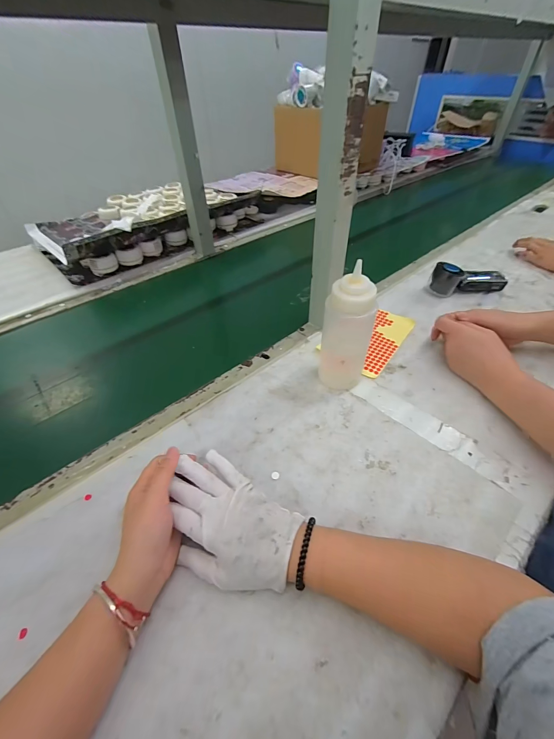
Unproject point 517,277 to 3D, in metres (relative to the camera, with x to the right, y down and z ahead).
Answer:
(0.574, -0.219, 0.728)

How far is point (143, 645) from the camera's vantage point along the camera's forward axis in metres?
0.27

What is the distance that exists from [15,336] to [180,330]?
352mm

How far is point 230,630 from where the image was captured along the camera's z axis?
27.4 cm

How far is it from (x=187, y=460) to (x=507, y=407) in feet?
1.40

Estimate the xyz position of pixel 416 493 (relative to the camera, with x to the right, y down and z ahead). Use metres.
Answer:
(0.166, 0.148, 0.363)

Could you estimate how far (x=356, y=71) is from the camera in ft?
1.14

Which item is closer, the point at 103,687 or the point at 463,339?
the point at 103,687

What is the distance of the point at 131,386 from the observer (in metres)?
0.64

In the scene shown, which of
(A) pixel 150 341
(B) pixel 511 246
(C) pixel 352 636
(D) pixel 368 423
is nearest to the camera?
(C) pixel 352 636

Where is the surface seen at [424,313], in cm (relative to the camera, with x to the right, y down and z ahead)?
(30.2, -11.5, 62.5)

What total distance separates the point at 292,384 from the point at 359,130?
0.36 m

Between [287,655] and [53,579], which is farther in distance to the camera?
[53,579]

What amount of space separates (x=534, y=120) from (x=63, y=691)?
2987 millimetres

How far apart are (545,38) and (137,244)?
2.43 meters

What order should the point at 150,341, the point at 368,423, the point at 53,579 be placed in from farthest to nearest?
the point at 150,341
the point at 368,423
the point at 53,579

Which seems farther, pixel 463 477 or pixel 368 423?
pixel 368 423

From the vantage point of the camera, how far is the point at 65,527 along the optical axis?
34.2cm

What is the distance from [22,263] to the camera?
85.0 cm

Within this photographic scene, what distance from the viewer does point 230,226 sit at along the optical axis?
974 mm

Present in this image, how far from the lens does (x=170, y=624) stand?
0.915ft

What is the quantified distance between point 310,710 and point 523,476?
13.28 inches

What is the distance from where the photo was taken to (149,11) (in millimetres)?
551
